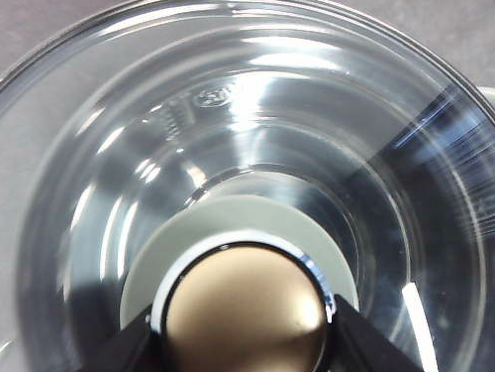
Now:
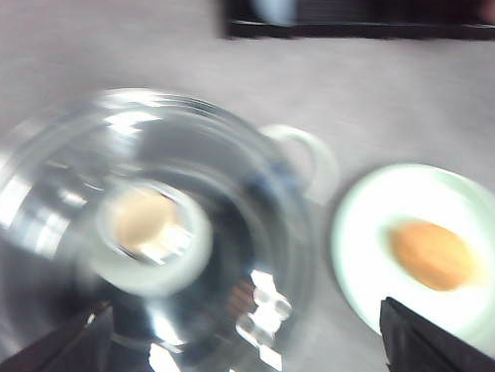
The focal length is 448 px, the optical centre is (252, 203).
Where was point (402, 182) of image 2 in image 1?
out of view
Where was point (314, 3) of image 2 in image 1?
out of view
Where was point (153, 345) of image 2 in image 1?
hidden
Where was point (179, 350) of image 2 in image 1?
hidden
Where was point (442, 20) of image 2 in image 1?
out of view
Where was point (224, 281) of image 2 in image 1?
hidden
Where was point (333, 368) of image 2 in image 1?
out of view
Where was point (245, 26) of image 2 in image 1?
out of view
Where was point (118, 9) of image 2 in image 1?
out of view
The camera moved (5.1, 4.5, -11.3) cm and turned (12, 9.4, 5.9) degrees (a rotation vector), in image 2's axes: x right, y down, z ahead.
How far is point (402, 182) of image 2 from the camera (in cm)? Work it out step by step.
Same point in image 1: out of view, so can't triangulate
Estimated depth ≈ 51.0 cm
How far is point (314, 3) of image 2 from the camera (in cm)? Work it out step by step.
Same point in image 1: out of view, so can't triangulate
Estimated depth ≈ 56.5 cm
